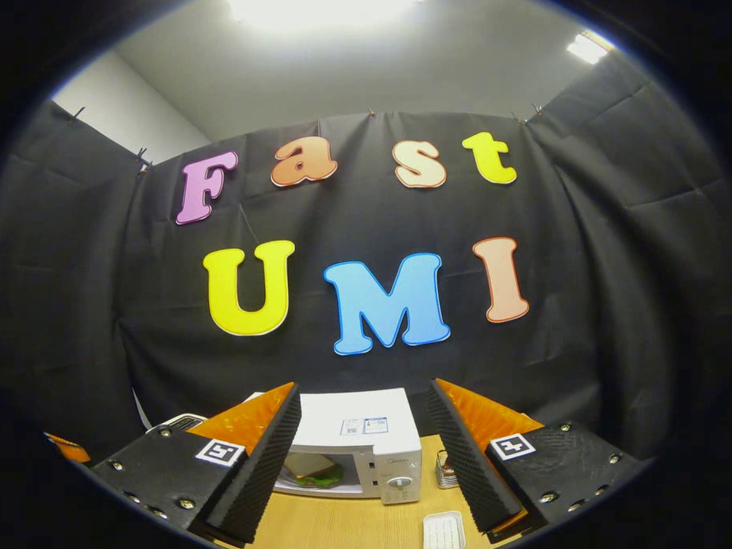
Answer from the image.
Need depth of pixel (503, 166) from the camera. Report lengths in centimeters. 82
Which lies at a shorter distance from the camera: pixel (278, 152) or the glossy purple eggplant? no glossy purple eggplant in this image
Would you say pixel (269, 113) lies more than 350 cm from where the camera is? (yes/no) no
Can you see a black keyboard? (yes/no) no
At which pixel can you see the microwave oven, and how far away, in centimeters? (360, 450), 34 cm
